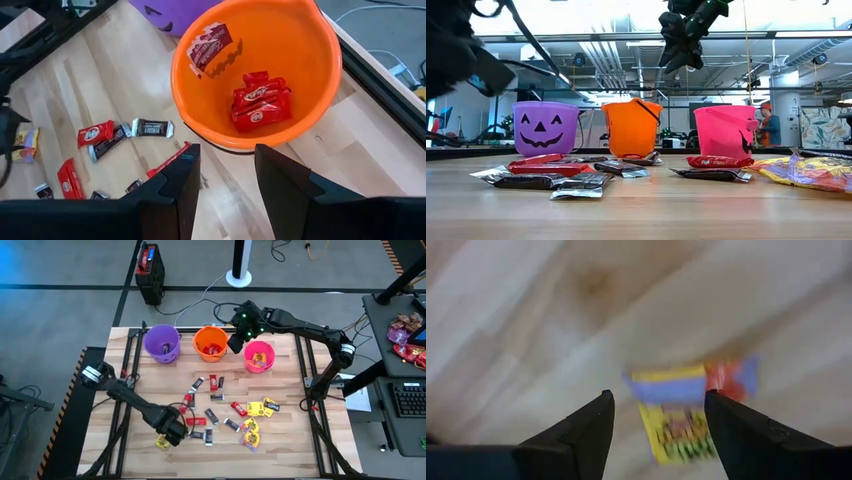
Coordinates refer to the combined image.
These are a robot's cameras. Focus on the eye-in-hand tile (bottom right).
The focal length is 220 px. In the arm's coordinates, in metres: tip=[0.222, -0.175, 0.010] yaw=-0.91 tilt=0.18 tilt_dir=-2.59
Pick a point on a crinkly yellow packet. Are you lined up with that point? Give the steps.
Crinkly yellow packet: pixel (675, 416)
Spot straight below the gripper: (658, 379)
Gap right in the picture ≈ 0.011 m
Gap up in the picture ≈ -0.026 m
Picture right, in the arm's axes = (cos(yaw), sin(yaw)) = (cos(-0.91), sin(-0.91)) = (0.614, -0.790)
Picture up, in the arm's axes = (-sin(yaw), cos(yaw)) = (0.790, 0.614)
Move = gap right × picture right + gap up × picture up = 0.011 × (0.614, -0.790) + (-0.026) × (0.790, 0.614) = (-0.014, -0.025) m
Target = tip + move = (0.222, -0.175) + (-0.014, -0.025) = (0.208, -0.200) m
Distance to move = √((-0.014)² + (-0.025)²) = 0.029 m
Lined up (within 0.02 m)? 0.029 ≥ 0.02, so no
